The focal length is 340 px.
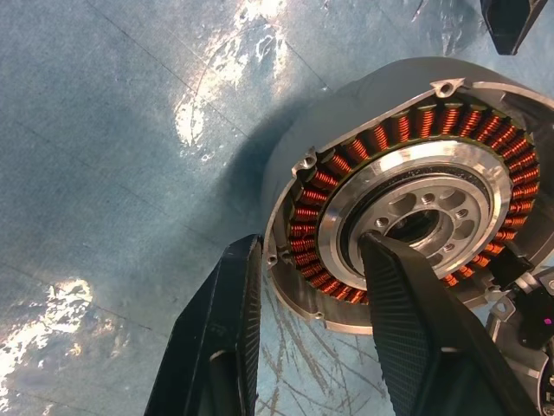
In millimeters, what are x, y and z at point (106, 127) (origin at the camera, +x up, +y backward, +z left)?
(24, -100, 49)

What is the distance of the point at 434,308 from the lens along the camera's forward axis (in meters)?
0.064

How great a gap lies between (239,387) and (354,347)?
0.121 metres

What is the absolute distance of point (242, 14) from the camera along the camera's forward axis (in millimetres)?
103

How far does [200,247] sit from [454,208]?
83 millimetres

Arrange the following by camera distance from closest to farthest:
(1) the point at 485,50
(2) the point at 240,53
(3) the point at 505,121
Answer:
(3) the point at 505,121, (2) the point at 240,53, (1) the point at 485,50

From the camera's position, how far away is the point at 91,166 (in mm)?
101

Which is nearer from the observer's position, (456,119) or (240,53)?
(456,119)

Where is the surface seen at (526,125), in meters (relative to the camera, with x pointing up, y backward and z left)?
(0.022, -0.088, -0.066)

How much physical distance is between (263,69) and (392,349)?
0.089 metres

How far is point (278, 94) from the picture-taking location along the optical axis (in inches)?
4.49

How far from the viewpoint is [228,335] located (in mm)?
61

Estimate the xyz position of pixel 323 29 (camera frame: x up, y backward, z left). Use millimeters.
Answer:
(60, -112, -16)

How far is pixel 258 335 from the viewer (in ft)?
0.266

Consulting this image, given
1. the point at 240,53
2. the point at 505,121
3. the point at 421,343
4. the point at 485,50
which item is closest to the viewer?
the point at 421,343

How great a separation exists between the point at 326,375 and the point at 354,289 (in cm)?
7.6

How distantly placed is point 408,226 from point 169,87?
84mm

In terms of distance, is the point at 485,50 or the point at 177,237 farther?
the point at 485,50

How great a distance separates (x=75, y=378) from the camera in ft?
0.388

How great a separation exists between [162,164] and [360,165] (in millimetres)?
62

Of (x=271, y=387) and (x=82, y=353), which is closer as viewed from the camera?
(x=82, y=353)

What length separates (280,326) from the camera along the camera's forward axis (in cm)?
14.5

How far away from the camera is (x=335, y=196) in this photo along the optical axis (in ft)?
0.299
